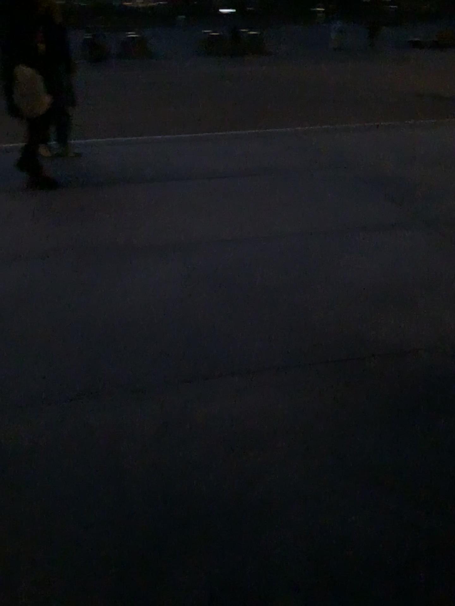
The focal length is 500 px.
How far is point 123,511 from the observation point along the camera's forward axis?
1.58 m

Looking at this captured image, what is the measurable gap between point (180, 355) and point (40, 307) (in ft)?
2.87

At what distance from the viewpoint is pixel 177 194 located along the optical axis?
13.8 ft

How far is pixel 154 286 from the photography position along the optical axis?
2.83 meters

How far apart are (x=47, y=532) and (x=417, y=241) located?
109 inches

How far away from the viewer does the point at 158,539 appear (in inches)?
58.8

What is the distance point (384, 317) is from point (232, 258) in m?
1.03

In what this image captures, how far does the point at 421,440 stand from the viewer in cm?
182

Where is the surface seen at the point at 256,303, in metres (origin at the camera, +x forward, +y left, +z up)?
(2.67, -0.16, -0.03)

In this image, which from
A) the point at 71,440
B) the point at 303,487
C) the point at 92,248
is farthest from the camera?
the point at 92,248

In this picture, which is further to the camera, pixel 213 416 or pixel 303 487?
pixel 213 416

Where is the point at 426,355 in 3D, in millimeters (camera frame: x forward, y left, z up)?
(2264, -898, -264)

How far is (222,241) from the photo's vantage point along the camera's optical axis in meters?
3.36

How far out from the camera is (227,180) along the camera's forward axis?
4516mm

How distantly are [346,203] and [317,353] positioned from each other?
2.01 metres

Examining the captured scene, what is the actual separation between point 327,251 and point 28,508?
2.28 metres

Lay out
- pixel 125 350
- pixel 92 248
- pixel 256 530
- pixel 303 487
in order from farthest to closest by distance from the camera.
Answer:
1. pixel 92 248
2. pixel 125 350
3. pixel 303 487
4. pixel 256 530

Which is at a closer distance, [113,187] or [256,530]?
[256,530]

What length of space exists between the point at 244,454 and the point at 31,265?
6.47ft

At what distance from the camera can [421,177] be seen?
14.7ft

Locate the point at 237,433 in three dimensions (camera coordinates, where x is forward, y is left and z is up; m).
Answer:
(1.86, -0.04, -0.51)

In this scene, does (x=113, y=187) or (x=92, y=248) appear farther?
(x=113, y=187)

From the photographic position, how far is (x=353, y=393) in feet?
6.74
